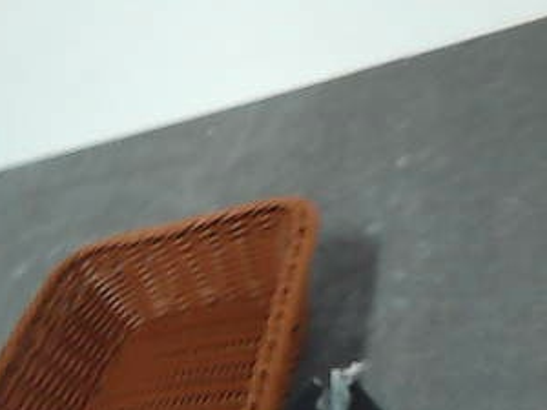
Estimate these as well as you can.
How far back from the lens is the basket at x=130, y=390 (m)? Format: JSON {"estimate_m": 0.508}
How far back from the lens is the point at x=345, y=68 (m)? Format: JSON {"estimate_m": 0.782}
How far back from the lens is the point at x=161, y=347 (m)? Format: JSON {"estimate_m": 0.533}
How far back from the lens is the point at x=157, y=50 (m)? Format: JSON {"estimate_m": 0.803}
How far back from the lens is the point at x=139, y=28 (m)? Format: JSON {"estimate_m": 0.792}
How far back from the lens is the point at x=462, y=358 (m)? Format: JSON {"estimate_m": 0.434}
